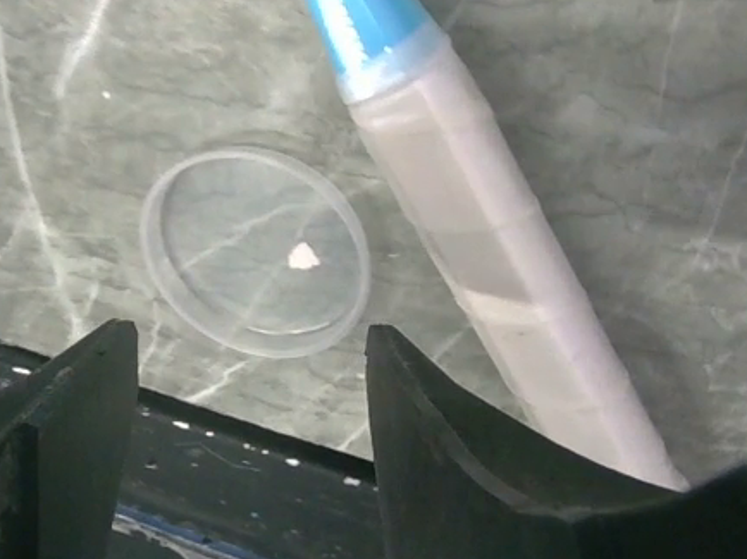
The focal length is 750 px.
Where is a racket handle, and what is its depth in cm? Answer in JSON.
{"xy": [498, 262], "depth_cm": 16.0}
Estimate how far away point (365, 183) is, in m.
0.190
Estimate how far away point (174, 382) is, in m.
0.253
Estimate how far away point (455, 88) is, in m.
0.146
